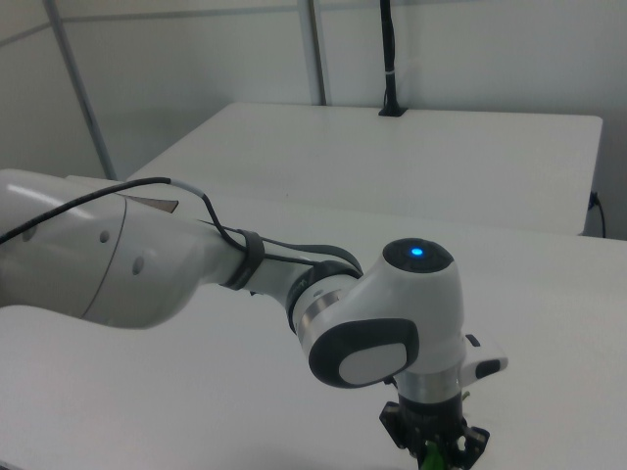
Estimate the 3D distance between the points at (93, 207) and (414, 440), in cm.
49.4
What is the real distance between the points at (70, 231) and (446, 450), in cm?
51.5
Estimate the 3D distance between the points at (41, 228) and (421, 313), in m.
0.350
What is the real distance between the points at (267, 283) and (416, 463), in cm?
33.7
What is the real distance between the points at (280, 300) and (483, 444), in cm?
29.5
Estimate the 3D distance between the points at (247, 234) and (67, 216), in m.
0.221
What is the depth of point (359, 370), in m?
0.583
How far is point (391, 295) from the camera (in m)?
0.578
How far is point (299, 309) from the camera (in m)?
0.628
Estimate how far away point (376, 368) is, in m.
0.586
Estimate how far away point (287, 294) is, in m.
0.663
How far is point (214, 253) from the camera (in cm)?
57.4
